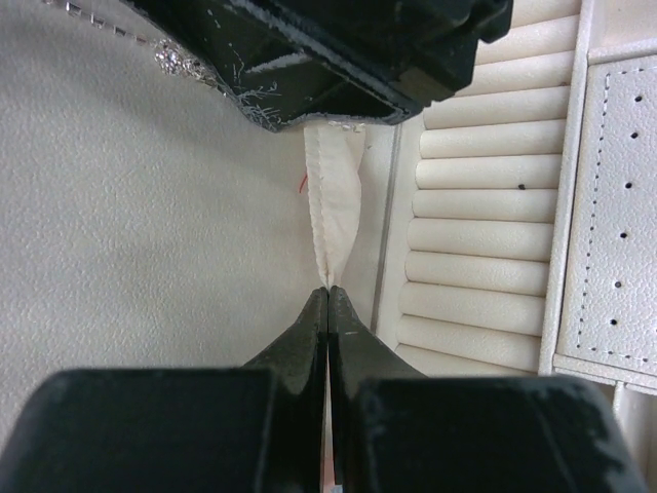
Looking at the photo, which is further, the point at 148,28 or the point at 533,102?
the point at 533,102

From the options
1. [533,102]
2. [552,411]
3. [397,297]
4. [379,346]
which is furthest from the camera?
[397,297]

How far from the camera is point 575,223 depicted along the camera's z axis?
0.456 ft

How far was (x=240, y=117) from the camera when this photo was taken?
14.1cm

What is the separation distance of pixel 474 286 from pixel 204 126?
11.6 centimetres

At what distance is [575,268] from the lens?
13.8 centimetres

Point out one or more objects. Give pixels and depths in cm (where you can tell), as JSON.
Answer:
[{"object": "chain", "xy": [175, 60]}, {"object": "ring rolls", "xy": [482, 205]}, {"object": "cream fabric strip", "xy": [334, 200], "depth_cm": 15.6}]

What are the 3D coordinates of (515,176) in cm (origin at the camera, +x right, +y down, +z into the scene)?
(7.0, -2.8, 15.4)

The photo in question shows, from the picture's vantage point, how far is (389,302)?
0.175 m

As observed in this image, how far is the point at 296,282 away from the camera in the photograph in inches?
6.39

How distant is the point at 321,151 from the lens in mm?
153

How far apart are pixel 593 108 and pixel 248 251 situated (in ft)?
0.429

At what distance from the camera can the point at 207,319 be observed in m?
0.139

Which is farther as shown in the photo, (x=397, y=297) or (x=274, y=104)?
(x=397, y=297)

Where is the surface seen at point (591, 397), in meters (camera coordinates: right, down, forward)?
(0.021, 0.012, 0.033)

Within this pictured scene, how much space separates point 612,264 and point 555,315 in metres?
0.024

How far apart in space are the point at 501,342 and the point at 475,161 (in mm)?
72

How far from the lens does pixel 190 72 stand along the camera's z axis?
0.126m
